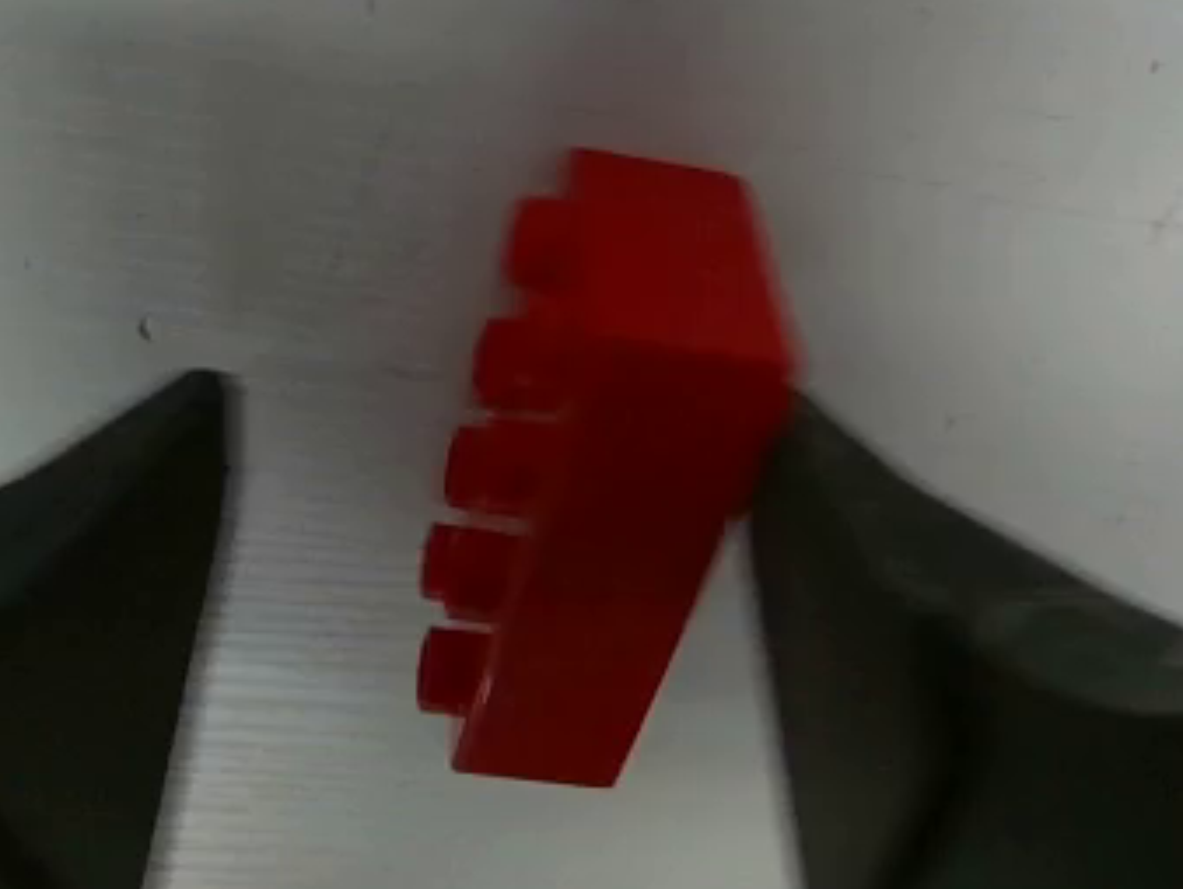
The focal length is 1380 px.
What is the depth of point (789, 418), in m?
0.12
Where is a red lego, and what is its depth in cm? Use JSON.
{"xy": [631, 390], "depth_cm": 12.0}
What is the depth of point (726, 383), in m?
0.12
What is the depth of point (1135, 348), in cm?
16.3
